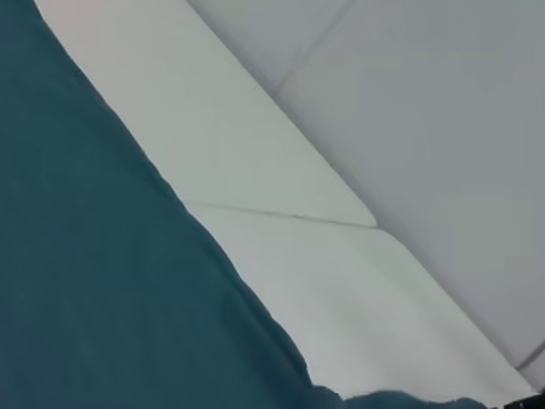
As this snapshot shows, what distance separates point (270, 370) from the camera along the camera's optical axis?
0.55 metres

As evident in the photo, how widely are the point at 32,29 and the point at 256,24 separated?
1.284 ft

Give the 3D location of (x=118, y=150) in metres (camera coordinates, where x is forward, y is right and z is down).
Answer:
(0.649, -0.103, -0.036)

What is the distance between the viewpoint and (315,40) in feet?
3.34

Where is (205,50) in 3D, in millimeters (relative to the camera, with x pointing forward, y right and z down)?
(1004, -70, -161)

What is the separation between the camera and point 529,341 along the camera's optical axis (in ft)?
2.91

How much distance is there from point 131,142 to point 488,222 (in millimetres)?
391

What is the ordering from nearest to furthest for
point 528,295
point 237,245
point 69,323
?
point 69,323 < point 237,245 < point 528,295

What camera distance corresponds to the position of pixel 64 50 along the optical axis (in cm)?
71.7

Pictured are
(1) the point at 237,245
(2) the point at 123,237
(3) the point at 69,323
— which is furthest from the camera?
(1) the point at 237,245

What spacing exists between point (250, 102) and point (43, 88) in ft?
1.13

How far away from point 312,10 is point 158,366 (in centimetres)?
61.6

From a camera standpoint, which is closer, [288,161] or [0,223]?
[0,223]

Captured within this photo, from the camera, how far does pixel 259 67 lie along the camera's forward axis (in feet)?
3.45

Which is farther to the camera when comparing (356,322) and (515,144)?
(515,144)

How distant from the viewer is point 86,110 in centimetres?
66.3

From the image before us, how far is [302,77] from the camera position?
102.4 centimetres

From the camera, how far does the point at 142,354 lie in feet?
1.59

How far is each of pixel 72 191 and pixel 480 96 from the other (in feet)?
1.60

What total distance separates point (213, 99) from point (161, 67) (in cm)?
6.2

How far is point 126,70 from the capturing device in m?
0.79

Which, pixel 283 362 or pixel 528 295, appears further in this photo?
pixel 528 295

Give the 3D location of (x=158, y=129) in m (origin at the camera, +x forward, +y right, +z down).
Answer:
(0.735, -0.087, -0.057)
